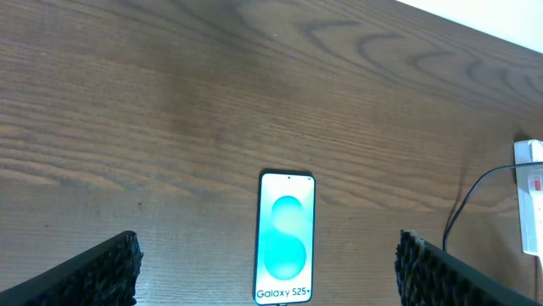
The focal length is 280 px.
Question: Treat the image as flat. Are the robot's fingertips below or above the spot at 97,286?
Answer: In the image, the robot's fingertips are above the spot at 97,286.

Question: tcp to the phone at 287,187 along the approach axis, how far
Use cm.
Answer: Approximately 22.5 cm.

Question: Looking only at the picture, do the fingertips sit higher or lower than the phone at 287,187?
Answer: In the picture, the fingertips appear lower than the phone at 287,187.

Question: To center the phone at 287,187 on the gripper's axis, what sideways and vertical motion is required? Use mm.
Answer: Shift 17 mm to the right and 121 mm down.

